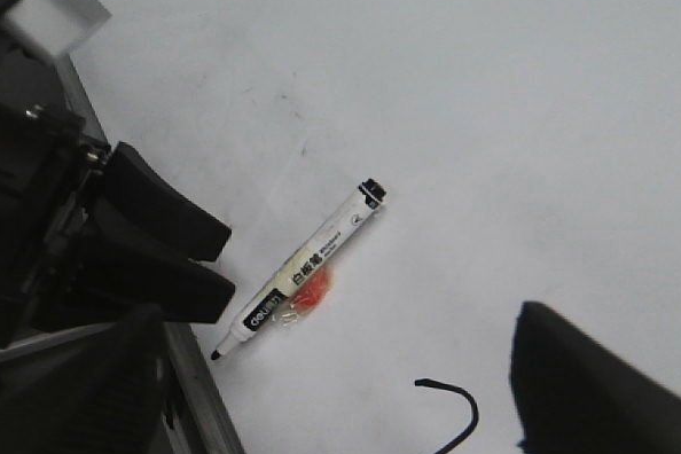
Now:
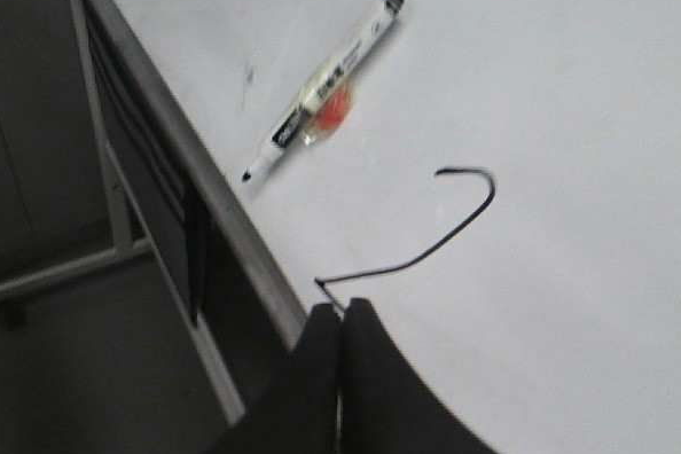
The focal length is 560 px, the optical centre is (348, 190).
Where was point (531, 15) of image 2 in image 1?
[512, 227]
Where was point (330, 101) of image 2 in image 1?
[307, 286]
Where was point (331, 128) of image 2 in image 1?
[308, 310]
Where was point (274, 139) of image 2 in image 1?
[247, 320]
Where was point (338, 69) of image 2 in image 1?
[316, 257]
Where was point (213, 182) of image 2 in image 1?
[184, 346]
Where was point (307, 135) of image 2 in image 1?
[281, 318]
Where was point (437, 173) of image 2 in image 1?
[416, 383]
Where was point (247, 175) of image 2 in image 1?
[216, 354]
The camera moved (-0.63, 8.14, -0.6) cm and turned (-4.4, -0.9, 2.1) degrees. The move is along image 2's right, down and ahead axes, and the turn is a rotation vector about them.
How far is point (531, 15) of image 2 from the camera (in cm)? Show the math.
In image 1: (512, 227)
Lens distortion: small
Corrected for the turn = (512, 227) rotated by (4.4, 0.9, -2.1) degrees = (522, 178)
Shift in y = 178 − 15 = 163 px
Pixels from centre = 178 − 190 = -12 px
Depth = (focal length × move down − pixels from centre × move ahead) ÷ shift = (560 × 8.14 − (-12) × (-0.6)) ÷ 163 = (4558.4 − 7.2) ÷ 163 = 4551.2 ÷ 163 = 27.9 cm
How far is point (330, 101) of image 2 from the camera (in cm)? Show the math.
In image 1: (307, 286)
Lens distortion: small
Corrected for the turn = (307, 286) rotated by (4.4, 0.9, -2.1) degrees = (319, 243)
Shift in y = 243 − 101 = 142 px
Pixels from centre = 243 − 190 = 53 px
Depth = (focal length × move down − pixels from centre × move ahead) ÷ shift = (560 × 8.14 − 53 × (-0.6)) ÷ 142 = (4558.4 − (-31.8)) ÷ 142 = 4590.2 ÷ 142 = 32.3 cm
